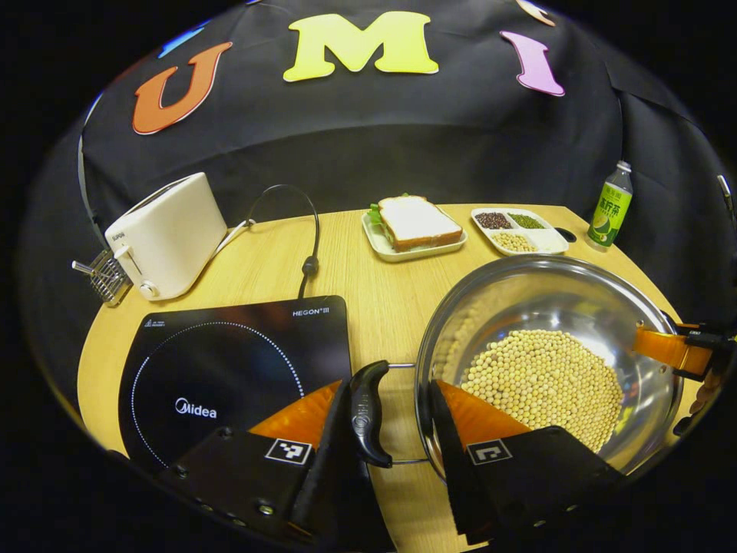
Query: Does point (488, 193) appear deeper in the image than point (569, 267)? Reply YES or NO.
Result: YES
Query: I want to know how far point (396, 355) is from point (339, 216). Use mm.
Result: 342 mm
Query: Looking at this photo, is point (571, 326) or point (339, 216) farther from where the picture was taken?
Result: point (339, 216)
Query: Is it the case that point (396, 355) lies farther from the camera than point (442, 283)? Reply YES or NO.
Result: NO
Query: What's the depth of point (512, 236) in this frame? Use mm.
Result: 322 mm
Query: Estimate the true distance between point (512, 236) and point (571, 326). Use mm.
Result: 185 mm
